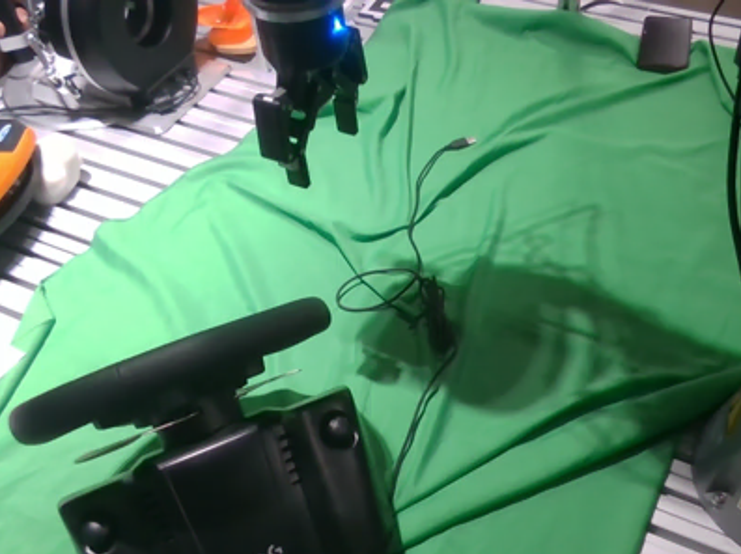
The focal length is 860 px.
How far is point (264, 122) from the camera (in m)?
0.741
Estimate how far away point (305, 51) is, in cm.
71.7
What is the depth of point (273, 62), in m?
0.734
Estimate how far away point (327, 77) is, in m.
0.779
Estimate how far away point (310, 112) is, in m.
0.761
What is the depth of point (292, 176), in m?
0.799
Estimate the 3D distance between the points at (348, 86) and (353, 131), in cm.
6.2
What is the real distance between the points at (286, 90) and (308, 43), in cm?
4.7
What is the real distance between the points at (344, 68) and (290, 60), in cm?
12.0
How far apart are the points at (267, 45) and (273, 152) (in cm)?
9.0
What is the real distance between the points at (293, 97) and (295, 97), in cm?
0.2
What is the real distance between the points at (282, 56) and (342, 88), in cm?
8.8
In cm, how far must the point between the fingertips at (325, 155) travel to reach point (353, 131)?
4.3
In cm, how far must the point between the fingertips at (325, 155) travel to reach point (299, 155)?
6.8
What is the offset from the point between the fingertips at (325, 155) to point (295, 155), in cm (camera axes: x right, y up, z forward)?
-1.9, -1.4, -6.5
